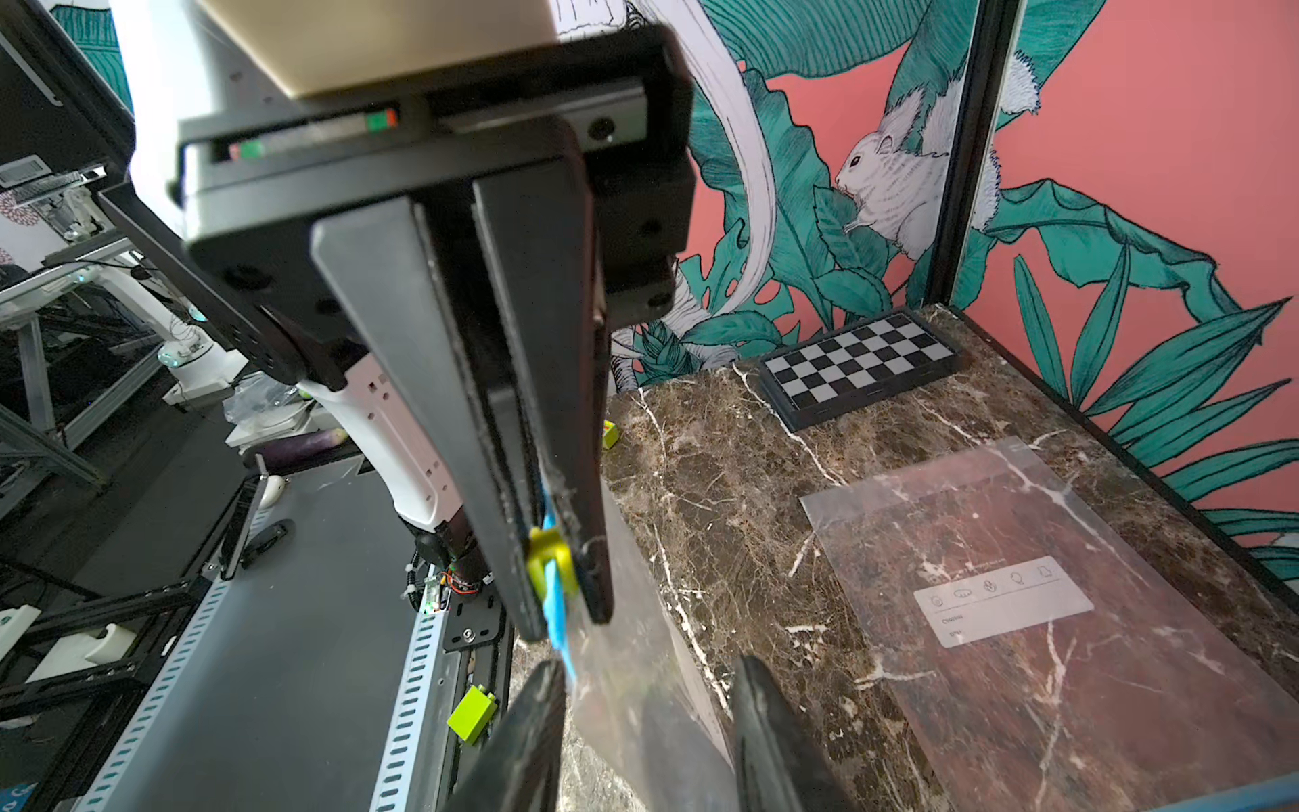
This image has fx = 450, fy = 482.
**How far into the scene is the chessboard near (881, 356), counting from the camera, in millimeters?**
about 639mm

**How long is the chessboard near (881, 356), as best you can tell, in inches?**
about 9.8in

